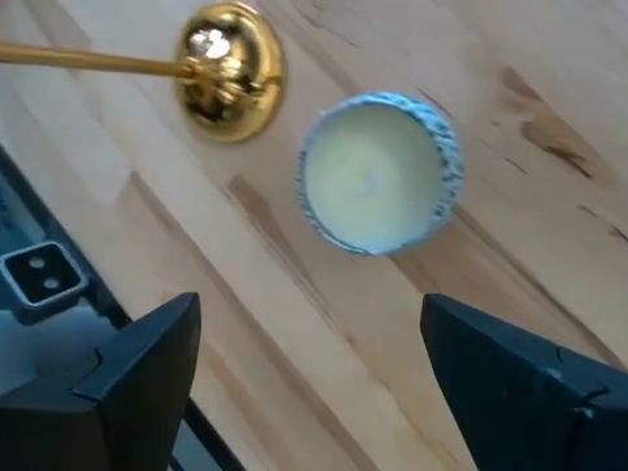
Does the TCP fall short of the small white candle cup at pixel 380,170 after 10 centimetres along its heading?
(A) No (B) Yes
A
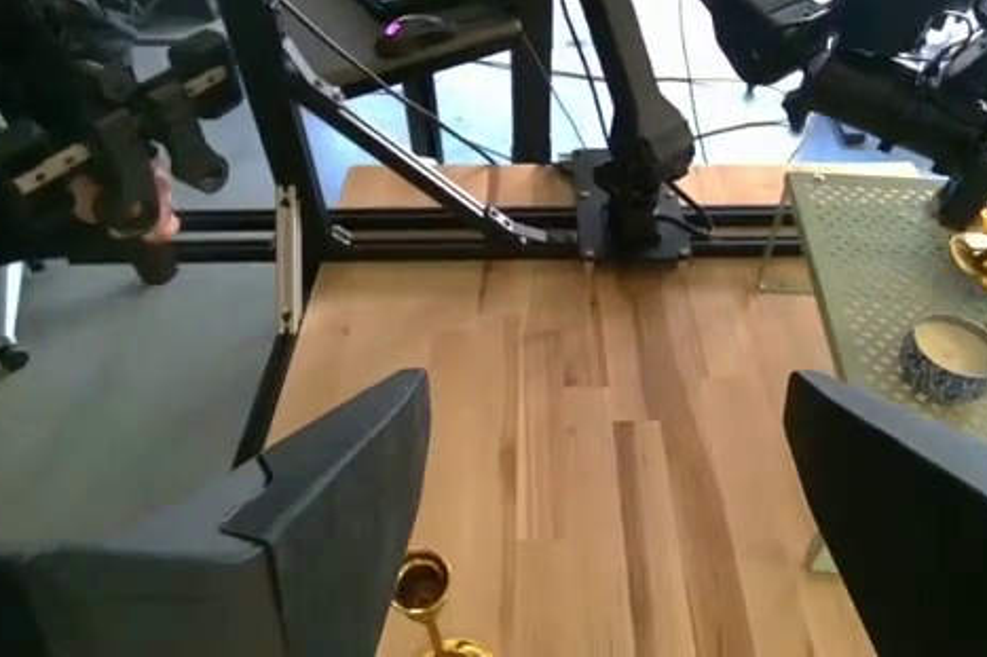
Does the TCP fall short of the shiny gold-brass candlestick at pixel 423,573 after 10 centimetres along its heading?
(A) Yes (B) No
A
